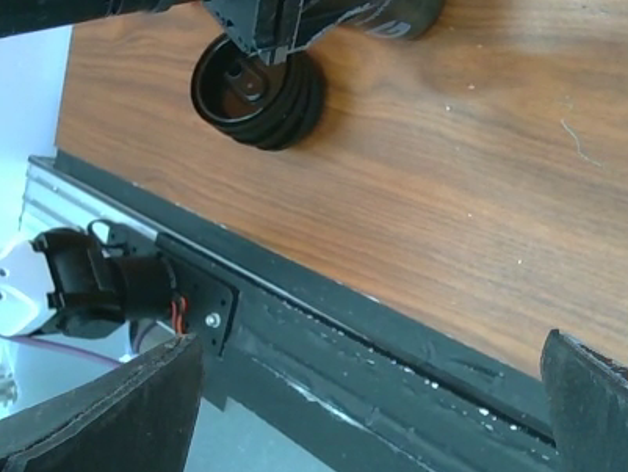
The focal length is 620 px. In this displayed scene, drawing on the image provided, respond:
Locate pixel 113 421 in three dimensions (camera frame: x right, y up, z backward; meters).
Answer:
(-0.032, -0.029, -0.100)

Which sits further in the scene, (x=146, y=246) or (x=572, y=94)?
(x=146, y=246)

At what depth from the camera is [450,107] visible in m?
0.439

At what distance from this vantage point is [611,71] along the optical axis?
368 mm

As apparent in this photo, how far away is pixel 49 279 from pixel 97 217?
21.8 cm

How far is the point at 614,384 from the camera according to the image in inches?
3.89

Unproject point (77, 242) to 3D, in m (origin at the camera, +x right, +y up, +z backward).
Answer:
(-0.199, -0.006, -0.543)

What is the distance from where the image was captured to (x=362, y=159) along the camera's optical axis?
48.9cm

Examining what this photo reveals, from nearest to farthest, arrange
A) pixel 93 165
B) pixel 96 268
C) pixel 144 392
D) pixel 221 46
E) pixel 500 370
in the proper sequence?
pixel 144 392 < pixel 500 370 < pixel 221 46 < pixel 96 268 < pixel 93 165

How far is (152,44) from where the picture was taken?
0.659 metres

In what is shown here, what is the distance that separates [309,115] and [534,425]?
28.8 centimetres

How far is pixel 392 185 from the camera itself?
472mm

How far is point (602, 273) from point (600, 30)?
0.152 meters

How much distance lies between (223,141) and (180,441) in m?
0.480

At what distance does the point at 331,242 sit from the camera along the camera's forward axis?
510 mm

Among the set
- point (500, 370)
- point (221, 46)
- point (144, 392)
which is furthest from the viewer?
point (221, 46)

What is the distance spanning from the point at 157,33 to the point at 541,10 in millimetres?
403

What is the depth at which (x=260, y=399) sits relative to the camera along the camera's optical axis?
1.823ft

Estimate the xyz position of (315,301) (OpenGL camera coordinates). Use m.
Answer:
(0.002, -0.056, -0.522)

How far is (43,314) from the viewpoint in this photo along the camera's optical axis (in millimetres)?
500

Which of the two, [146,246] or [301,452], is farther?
[146,246]

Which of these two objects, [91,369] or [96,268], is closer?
[96,268]

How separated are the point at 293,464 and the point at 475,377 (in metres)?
0.193
